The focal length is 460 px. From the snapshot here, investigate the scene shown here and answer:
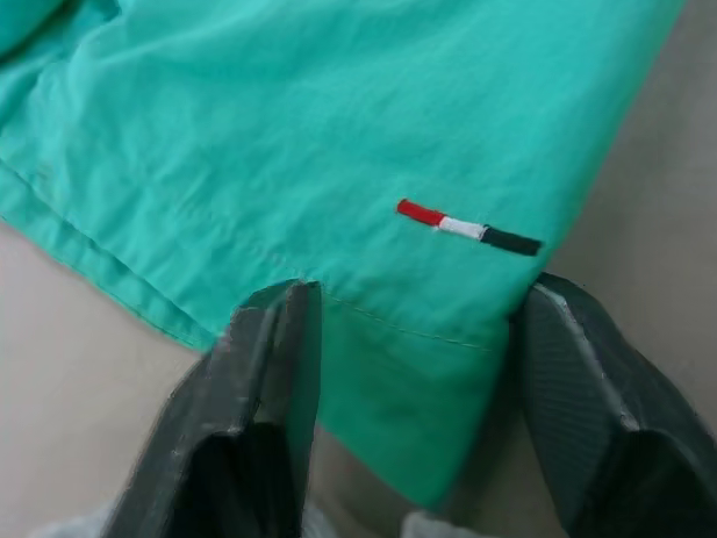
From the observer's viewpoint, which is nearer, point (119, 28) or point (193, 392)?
point (193, 392)

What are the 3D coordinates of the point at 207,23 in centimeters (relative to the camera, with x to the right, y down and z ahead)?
(-4.1, -6.6, 12.3)

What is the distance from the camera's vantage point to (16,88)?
14.5 centimetres

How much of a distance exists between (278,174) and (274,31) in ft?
0.122

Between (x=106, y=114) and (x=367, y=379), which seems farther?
(x=106, y=114)

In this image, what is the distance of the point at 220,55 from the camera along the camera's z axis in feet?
0.389

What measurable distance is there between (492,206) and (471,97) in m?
0.026

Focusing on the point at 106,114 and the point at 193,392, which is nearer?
the point at 193,392

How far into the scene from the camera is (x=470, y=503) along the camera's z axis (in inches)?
3.59

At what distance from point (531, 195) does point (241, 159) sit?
70 millimetres

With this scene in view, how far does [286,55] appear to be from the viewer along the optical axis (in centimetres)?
11.5

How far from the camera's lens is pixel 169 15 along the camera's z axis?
5.11 inches

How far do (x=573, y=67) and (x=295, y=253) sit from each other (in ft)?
0.226

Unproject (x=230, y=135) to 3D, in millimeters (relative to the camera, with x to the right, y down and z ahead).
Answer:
(-33, -34, 117)

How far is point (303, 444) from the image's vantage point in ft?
0.226

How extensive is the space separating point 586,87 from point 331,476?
0.097 metres

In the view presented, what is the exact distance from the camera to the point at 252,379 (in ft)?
0.202

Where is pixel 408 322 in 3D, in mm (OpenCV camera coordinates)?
(10, 10, 90)

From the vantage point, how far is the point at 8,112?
14.5 cm

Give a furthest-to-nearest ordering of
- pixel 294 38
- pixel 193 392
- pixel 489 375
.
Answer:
pixel 294 38 → pixel 489 375 → pixel 193 392

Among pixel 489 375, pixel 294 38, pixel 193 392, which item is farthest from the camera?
pixel 294 38

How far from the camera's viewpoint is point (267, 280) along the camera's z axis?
107mm

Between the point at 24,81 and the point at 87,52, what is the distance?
0.035 metres
